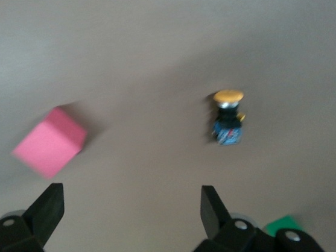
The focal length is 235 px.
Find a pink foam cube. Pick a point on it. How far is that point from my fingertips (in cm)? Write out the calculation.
Where the fingertips would meet: pixel (132, 198), depth ≈ 16.4 cm
Pink foam cube: pixel (50, 150), depth ≈ 29.4 cm
Ahead = object depth − fingertip depth = 29.4 − 16.4 = 13.0 cm
Right of the fingertips ≈ -11.2 cm
Down from the fingertips ≈ -1.1 cm
Total distance = √(ahead² + right² + down²) = √(13.0² + (-11.2)² + (-1.1)²) = 17.2 cm
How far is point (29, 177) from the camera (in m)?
0.37
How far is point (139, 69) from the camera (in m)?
0.33
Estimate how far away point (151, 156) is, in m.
0.38
